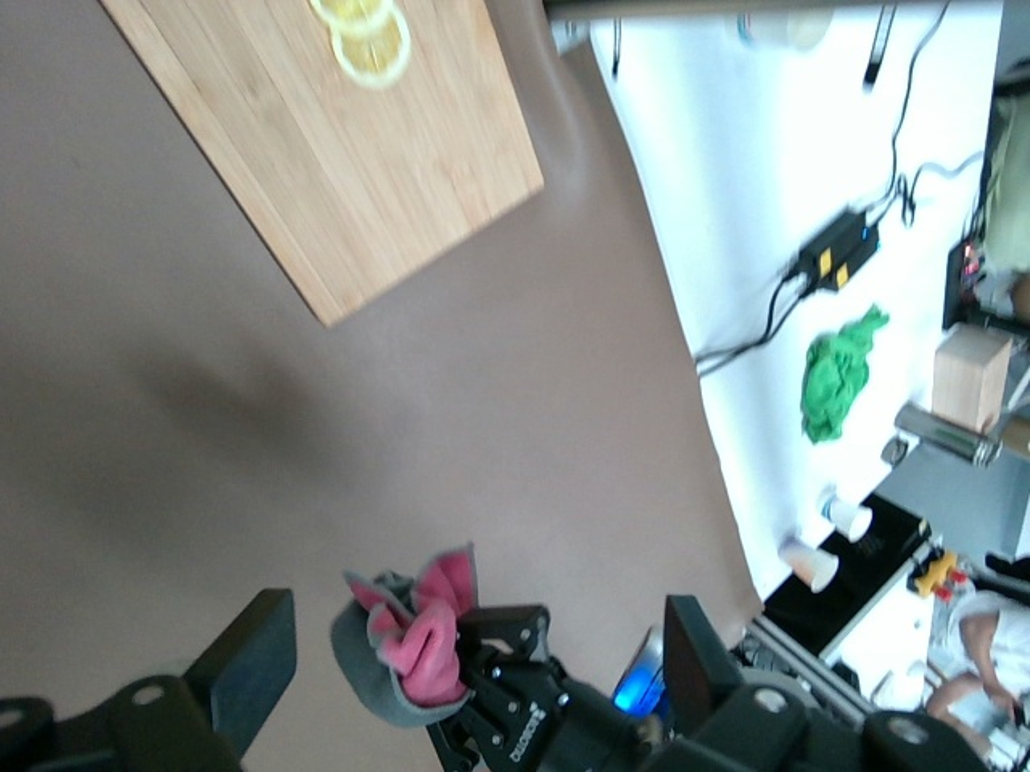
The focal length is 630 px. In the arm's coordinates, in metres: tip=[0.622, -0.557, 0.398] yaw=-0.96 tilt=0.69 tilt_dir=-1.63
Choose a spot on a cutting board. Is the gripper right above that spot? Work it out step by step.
Cutting board: pixel (359, 180)
Where the gripper would land: (211, 267)
Error right in the picture ≈ 0.117 m
Error up in the picture ≈ 0.051 m
Picture right, in the arm's axes = (cos(yaw), sin(yaw)) = (cos(-0.96), sin(-0.96)) = (0.574, -0.819)
Picture up, in the arm's axes = (-sin(yaw), cos(yaw)) = (0.819, 0.574)
Move = error right × picture right + error up × picture up = 0.117 × (0.574, -0.819) + 0.051 × (0.819, 0.574) = (0.109, -0.067) m
New position = tip + move = (0.622, -0.557) + (0.109, -0.067) = (0.731, -0.624) m
Length of the move = √(0.109² + (-0.067)²) = 0.128 m
Lined up (within 0.02 m)? 0.128 ≥ 0.02, so no
